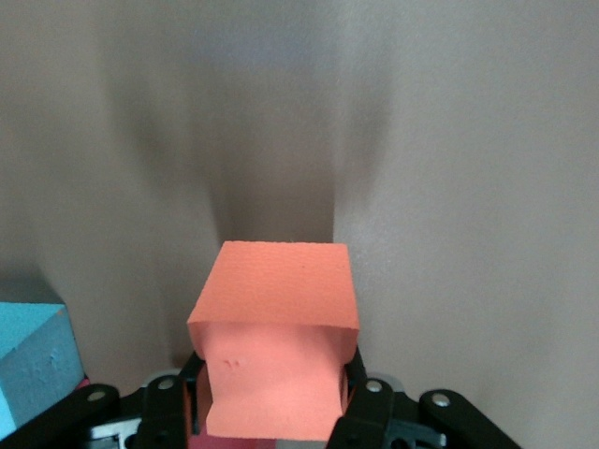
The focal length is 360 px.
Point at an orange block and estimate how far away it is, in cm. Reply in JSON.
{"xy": [273, 323], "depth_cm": 12.3}
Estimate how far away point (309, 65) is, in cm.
18.0
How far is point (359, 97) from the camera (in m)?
0.18
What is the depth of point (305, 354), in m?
0.13
